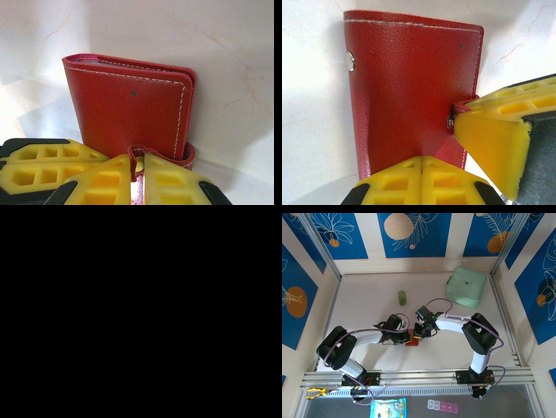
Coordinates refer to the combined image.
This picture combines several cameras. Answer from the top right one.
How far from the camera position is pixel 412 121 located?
0.254 feet

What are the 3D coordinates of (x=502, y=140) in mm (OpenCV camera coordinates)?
(32, 15, 64)

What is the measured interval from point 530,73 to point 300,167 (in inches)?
9.17

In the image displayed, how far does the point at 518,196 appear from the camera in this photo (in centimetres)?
6.5

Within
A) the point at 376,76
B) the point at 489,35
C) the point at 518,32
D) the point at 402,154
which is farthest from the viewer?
the point at 518,32

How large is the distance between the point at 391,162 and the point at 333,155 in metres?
0.03

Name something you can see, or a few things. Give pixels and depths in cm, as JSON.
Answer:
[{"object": "card holder", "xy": [410, 85], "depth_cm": 7.0}]

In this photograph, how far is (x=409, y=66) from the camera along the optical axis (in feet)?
0.22

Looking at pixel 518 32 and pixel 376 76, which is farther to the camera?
pixel 518 32

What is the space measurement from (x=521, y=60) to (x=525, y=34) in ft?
0.09

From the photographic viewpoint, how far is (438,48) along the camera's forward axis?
0.07 meters

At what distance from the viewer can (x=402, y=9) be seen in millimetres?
76

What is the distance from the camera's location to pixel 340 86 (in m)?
0.07

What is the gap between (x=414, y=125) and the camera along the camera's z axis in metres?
0.08

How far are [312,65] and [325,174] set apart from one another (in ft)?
0.16

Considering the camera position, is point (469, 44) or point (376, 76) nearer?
point (376, 76)

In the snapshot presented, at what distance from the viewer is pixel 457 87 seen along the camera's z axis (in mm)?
92

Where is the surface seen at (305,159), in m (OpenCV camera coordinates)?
(-0.046, 0.023, 0.068)
